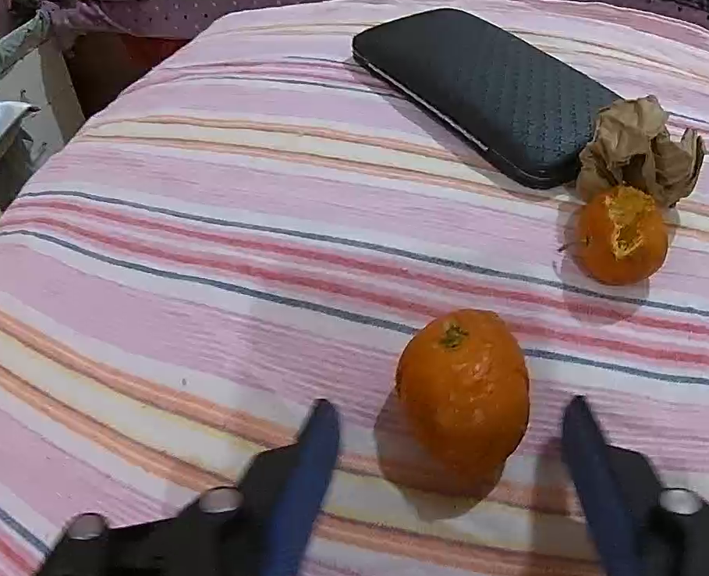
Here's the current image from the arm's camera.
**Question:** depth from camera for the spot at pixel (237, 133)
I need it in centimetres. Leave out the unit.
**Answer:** 22.2

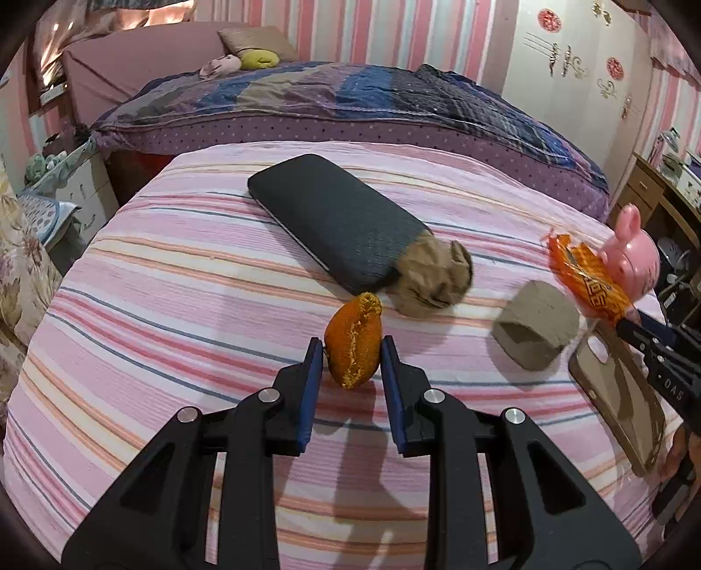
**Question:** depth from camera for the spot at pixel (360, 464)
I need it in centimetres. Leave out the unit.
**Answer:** 10.3

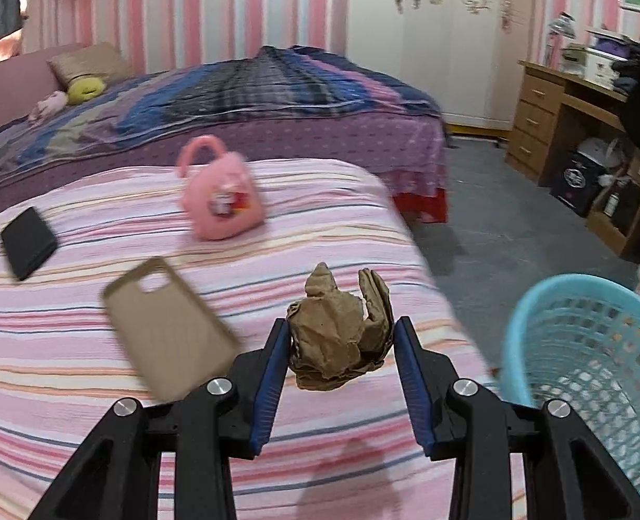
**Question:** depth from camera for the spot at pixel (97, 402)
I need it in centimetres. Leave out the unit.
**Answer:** 16.9

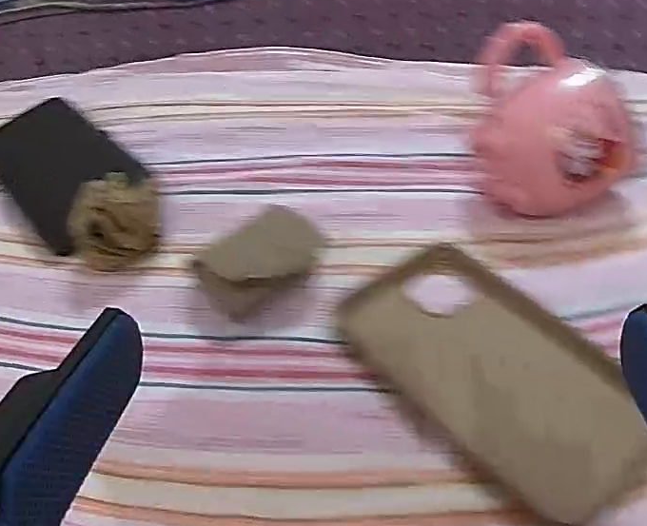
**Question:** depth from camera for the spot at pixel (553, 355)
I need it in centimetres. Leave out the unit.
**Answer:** 23.8

